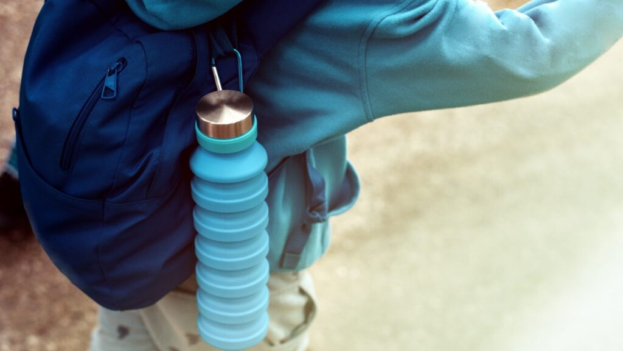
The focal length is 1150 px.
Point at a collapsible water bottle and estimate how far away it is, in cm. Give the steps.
Position in the image: (230, 222)
Edge pixels: (213, 67), (235, 349)
Size in the image = √((235 − 213)² + (349 − 67)²) = 283 px
Physical size ≈ 27.1 cm
Distance from the camera = focal length × physical size ÷ size in the image = 1150 × 27.1 ÷ 283 = 110.1 cm
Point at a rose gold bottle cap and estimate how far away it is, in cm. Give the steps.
Position in the image: (224, 114)
Edge pixels: (197, 117), (252, 111)
Size in the image = √((252 − 197)² + (117 − 111)²) = 55 px
Physical size ≈ 5.1 cm
Distance from the camera = focal length × physical size ÷ size in the image = 1150 × 5.1 ÷ 55 = 106.6 cm
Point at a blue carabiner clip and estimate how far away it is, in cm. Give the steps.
Position in the image: (239, 72)
Edge pixels: (214, 78), (241, 67)
Size in the image = √((241 − 214)² + (78 − 67)²) = 29 px
Physical size ≈ 2.7 cm
Distance from the camera = focal length × physical size ÷ size in the image = 1150 × 2.7 ÷ 29 = 107.1 cm
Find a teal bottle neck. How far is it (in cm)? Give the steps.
Position in the image: (228, 142)
Edge pixels: (199, 144), (257, 137)
Size in the image = √((257 − 199)² + (144 − 137)²) = 58 px
Physical size ≈ 5.3 cm
Distance from the camera = focal length × physical size ÷ size in the image = 1150 × 5.3 ÷ 58 = 105.1 cm
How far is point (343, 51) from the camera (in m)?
1.048
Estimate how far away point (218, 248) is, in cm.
112.0
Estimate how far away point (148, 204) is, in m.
1.084
